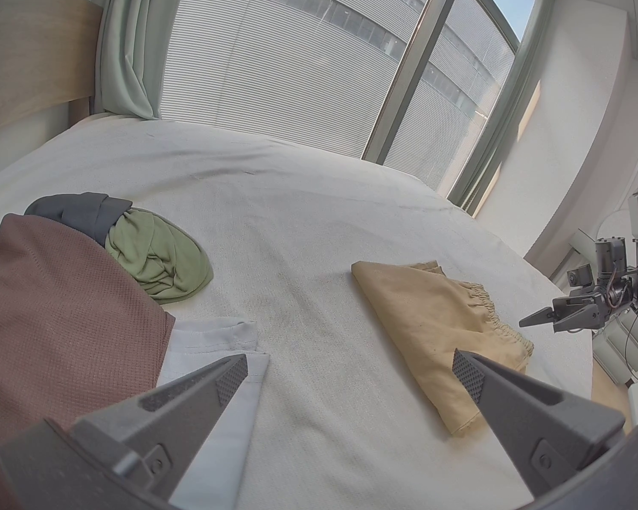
distance from camera to the surface at (473, 154)	151.5 centimeters.
the surface at (345, 302) depth (from camera)	28.4 centimeters.
the surface at (232, 268) to the surface at (355, 279) straight line	17.3 centimeters.
lens-to-surface at (311, 429) distance	15.7 centimeters.
distance the surface at (288, 99) to the surface at (311, 429)	131.9 centimeters.
